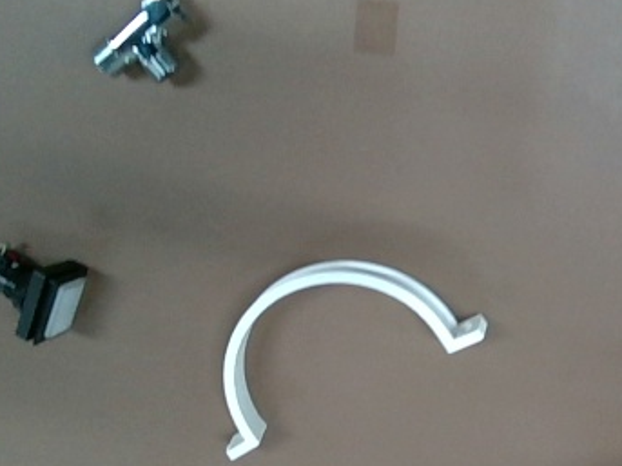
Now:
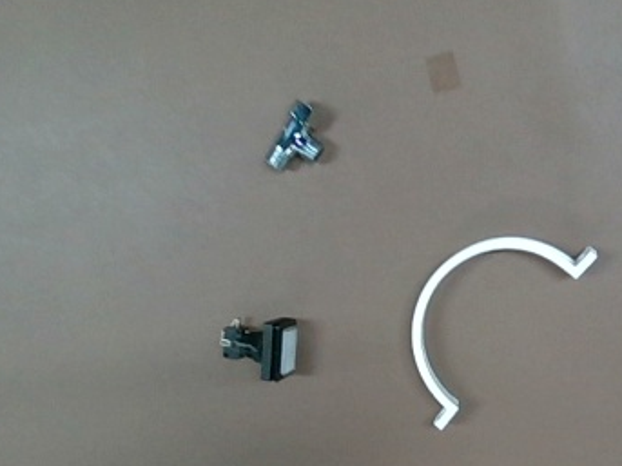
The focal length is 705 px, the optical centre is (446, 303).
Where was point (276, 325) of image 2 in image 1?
[52, 277]
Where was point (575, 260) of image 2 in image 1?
[458, 327]
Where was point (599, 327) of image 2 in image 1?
[458, 404]
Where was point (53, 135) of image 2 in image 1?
out of view
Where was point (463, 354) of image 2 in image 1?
[287, 379]
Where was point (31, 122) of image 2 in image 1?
out of view
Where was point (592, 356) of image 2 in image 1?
[438, 431]
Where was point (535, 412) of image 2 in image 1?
out of view
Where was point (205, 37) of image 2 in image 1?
out of view
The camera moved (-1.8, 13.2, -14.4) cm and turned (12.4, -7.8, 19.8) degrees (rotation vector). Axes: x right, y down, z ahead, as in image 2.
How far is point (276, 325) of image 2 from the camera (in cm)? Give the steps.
In image 1: (52, 277)
Lens distortion: small
Without the rotation = (52, 277) rotated by (-12.4, 7.8, -19.8) degrees = (197, 541)
Parallax in y = 541 - 325 = 216 px
Pixels from centre = 541 - 303 = 238 px
Depth = (focal length * move down - pixels from centre * move ahead) / parallax = (705 * 13.2 - 238 * (-14.4)) / 216 = (9306 - (-3427.2)) / 216 = 12733.2 / 216 = 59.0 cm
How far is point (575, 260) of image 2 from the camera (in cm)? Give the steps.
In image 1: (458, 327)
Lens distortion: small
Without the rotation = (458, 327) rotated by (-12.4, 7.8, -19.8) degrees = (590, 459)
Parallax in y = 459 - 260 = 199 px
Pixels from centre = 459 - 303 = 156 px
Depth = (focal length * move down - pixels from centre * move ahead) / parallax = (705 * 13.2 - 156 * (-14.4)) / 199 = (9306 - (-2246.4)) / 199 = 11552.4 / 199 = 58.1 cm
